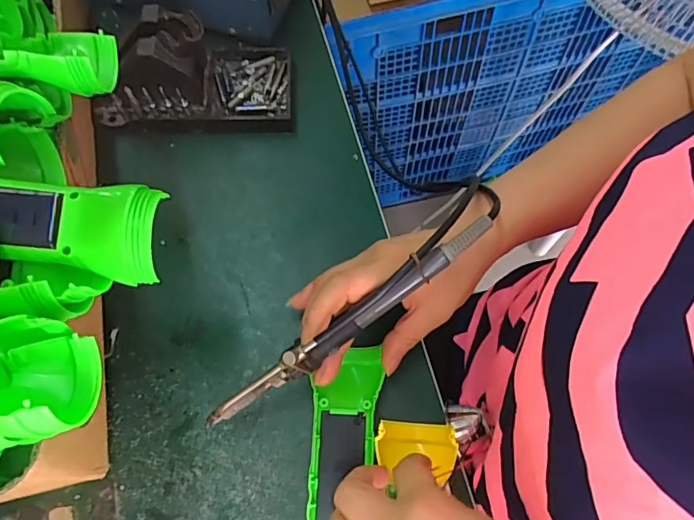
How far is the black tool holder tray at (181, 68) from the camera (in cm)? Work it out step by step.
Opposite edges: (93, 104), (294, 106)
Physical size ≈ 16.0 cm
Size in pixels = sqrt((294 - 93)^2 + (106 - 104)^2) = 201 px
Focal length ≈ 490 px
Distance from the camera = focal length * physical size / size in pixels = 490 * 16.0 / 201 = 39.0 cm
